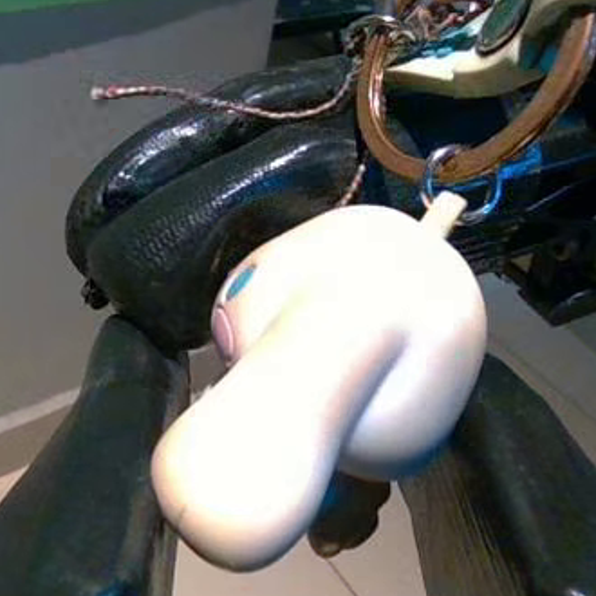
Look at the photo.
the white charm width, estimated (cm)	3.7
range to the white charm (cm)	6.5
